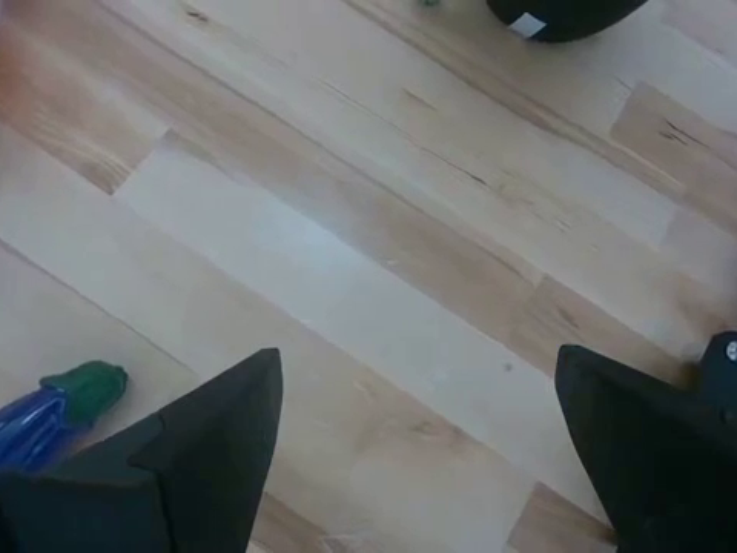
- lateral correction for the green cap @ (92, 383): left
- the glossy purple toy eggplant @ (25, 437) in-plane TCP correction: 0.139 meters left / 0.063 meters down
- TCP approach distance the green cap @ (92, 383): 0.074 meters
